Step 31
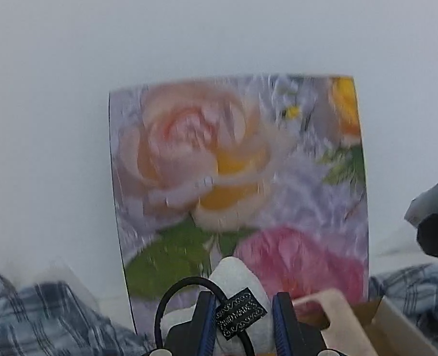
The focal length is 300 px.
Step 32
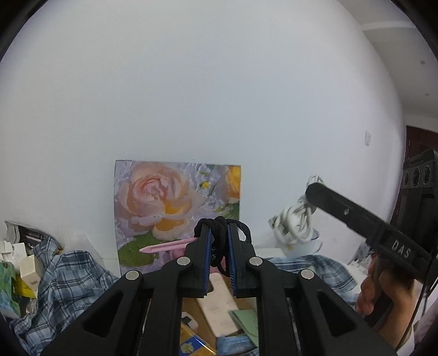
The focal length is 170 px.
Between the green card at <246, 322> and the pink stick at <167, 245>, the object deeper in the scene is the green card.
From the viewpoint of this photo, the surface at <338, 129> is 59.4 cm away.
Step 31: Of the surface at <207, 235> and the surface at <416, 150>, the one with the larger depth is the surface at <416, 150>.
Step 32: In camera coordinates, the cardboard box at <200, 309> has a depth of 28.7 cm.
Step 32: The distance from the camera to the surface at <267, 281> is 6.4 cm.
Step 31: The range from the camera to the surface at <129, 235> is 32.1 cm.
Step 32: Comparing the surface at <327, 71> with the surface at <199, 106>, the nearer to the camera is the surface at <199, 106>.
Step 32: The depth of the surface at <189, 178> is 37.7 cm.
